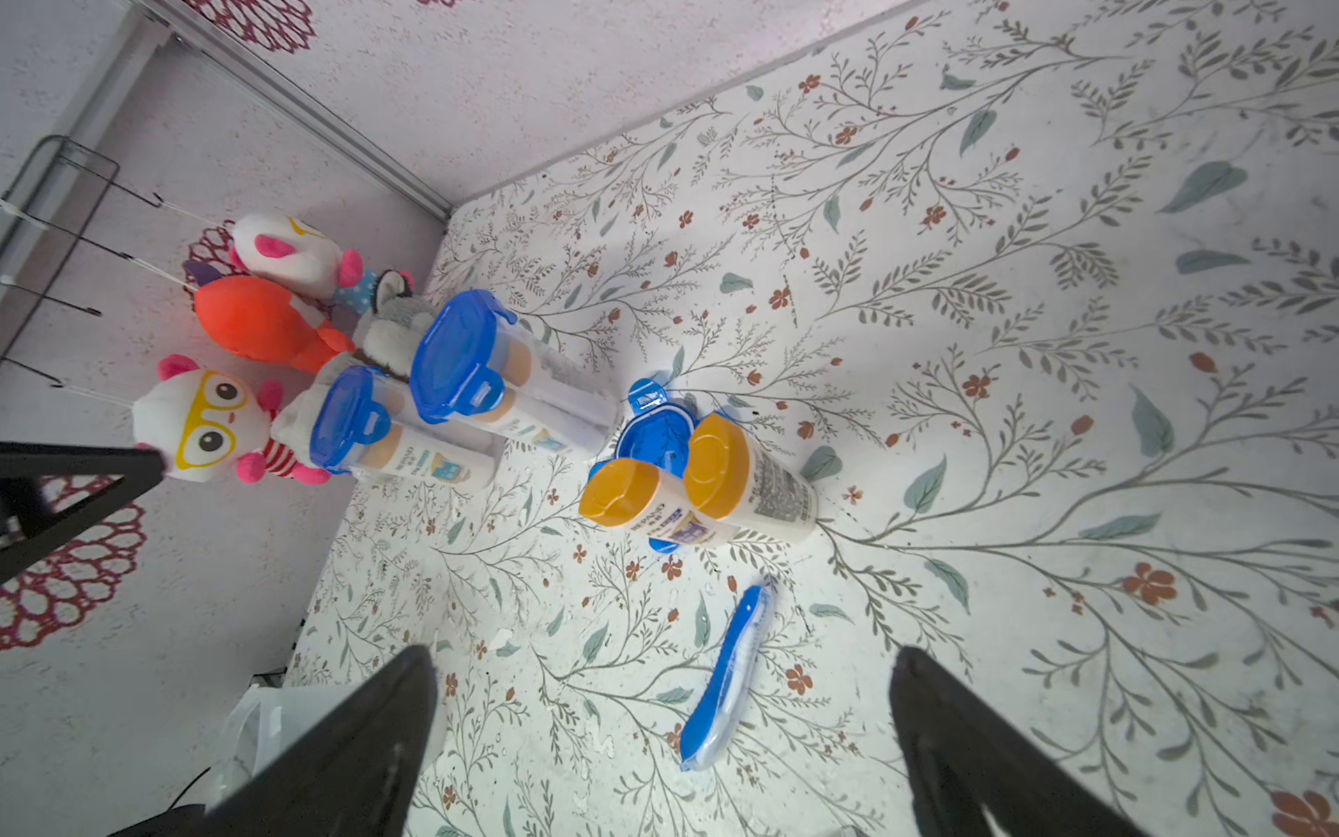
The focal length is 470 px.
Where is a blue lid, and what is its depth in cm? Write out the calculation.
Position in the image: (453, 381)
Edges: (452, 412), (472, 290)
Span in the image = √((472 - 452)² + (412 - 290)²) = 124 px
True span ≈ 8.4 cm
Distance = focal length · true span / span in the image = 470 · 8.4 / 124 = 31.8 cm
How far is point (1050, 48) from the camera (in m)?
0.299
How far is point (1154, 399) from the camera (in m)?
0.219
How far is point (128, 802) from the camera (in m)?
0.584
